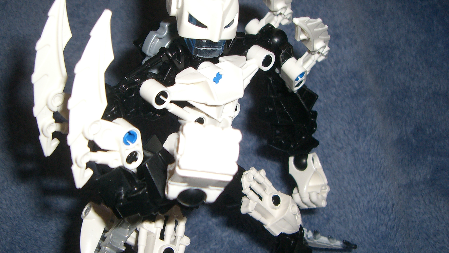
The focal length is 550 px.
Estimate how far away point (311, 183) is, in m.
0.347
